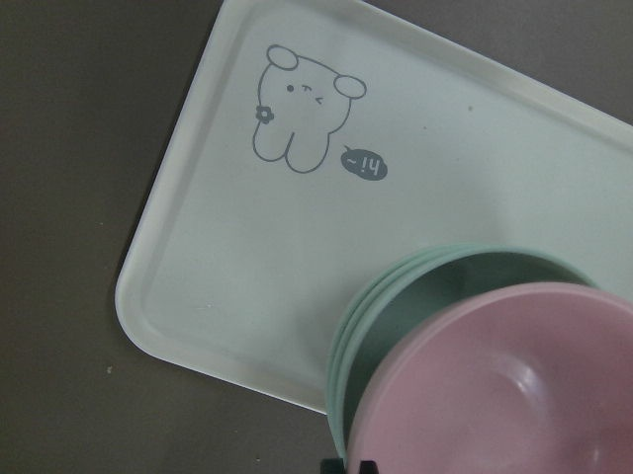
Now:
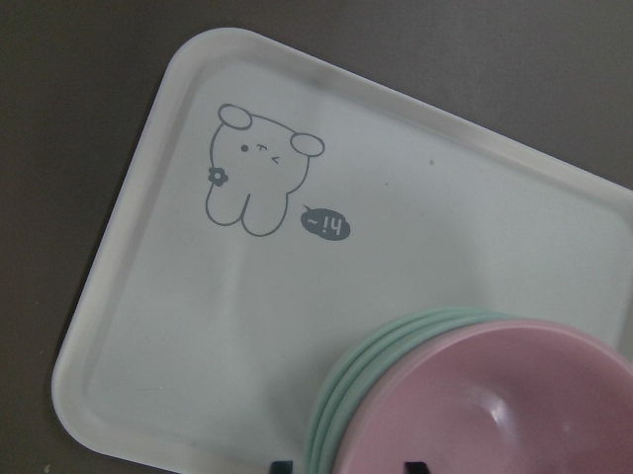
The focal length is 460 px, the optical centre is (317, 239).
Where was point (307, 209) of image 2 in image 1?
[347, 149]
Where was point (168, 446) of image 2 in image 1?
[214, 357]
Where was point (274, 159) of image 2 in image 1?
[318, 100]
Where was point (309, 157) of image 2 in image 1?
[351, 99]
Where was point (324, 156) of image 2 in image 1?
[366, 98]
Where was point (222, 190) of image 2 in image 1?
[268, 127]
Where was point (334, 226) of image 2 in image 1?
[372, 167]
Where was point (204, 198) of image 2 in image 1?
[251, 135]
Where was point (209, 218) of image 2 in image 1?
[255, 154]
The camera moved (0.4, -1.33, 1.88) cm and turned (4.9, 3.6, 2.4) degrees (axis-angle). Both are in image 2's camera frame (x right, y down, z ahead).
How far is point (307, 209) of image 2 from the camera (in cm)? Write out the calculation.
Same point in image 1: (347, 149)
Lens distortion: small
With the camera's turn undone = (347, 149) rotated by (-4.9, -3.6, -2.4) degrees = (315, 189)
Parallax in y = 189 − 209 = -20 px
Pixels from centre = 189 − 239 = -50 px
Depth = (focal length × move down − pixels from centre × move ahead) / parallax = (460 × (-1.33) − (-50) × 1.88) / (-20) = (-611.8 − (-94)) / (-20) = -517.8 / (-20) = 25.9 cm
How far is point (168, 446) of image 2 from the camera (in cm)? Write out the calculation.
Same point in image 1: (214, 357)
Lens distortion: small
With the camera's turn undone = (214, 357) rotated by (-4.9, -3.6, -2.4) degrees = (186, 407)
Parallax in y = 407 − 446 = -39 px
Pixels from centre = 407 − 239 = 168 px
Depth = (focal length × move down − pixels from centre × move ahead) / parallax = (460 × (-1.33) − 168 × 1.88) / (-39) = (-611.8 − 315.84) / (-39) = -927.64 / (-39) = 23.8 cm
